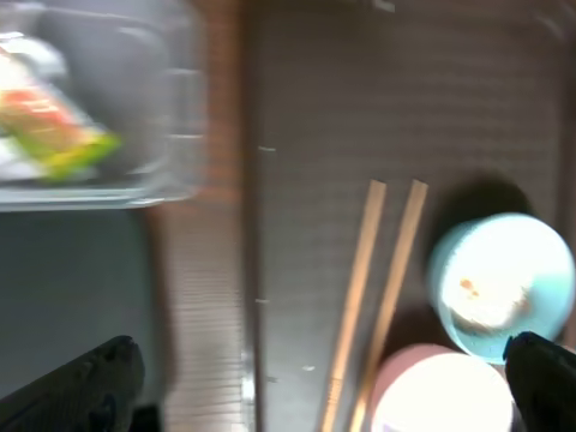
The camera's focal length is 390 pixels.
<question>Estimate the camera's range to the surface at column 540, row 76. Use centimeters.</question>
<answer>~32.5 centimeters</answer>
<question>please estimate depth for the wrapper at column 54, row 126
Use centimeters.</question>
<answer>~25.2 centimeters</answer>
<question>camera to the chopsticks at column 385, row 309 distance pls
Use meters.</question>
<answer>~0.330 meters</answer>
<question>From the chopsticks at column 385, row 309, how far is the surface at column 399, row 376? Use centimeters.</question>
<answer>~5.7 centimeters</answer>
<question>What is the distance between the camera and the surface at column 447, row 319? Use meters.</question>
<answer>~0.301 meters</answer>
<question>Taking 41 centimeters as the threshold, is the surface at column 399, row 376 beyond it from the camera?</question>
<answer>no</answer>
